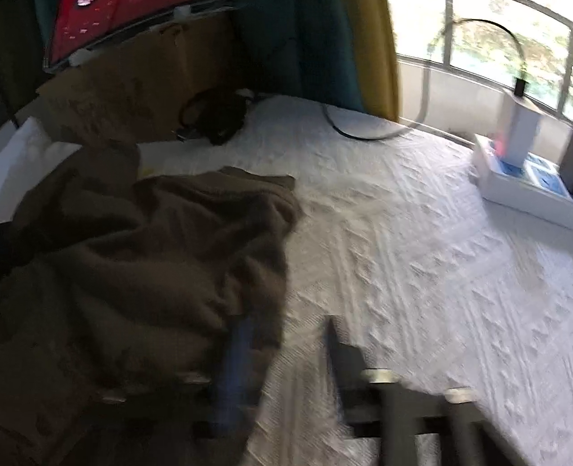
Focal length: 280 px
(1) Say the depth of the white bedspread seen at (444, 288).
(a) 21.1 cm
(b) 13.2 cm
Solution: (b)
(2) Does point (304, 248) or point (403, 437) sit farther from the camera?
(a) point (304, 248)
(b) point (403, 437)
Solution: (a)
(3) Is point (447, 410) or point (500, 259) the nearer one?
(a) point (447, 410)
(b) point (500, 259)
Solution: (a)
(4) Kindly provide the distance between the white bedspread seen at (444, 288) and point (304, 248).
(a) 8.4 cm
(b) 17.8 cm
Solution: (a)
(5) Calculate the distance from point (403, 437) to point (500, 259).
(a) 40.7 cm
(b) 24.5 cm
(c) 14.7 cm
(d) 8.8 cm
Solution: (c)
(6) In this picture, how far from the camera is point (399, 219)?
(a) 11.5 cm
(b) 17.0 cm
Solution: (b)
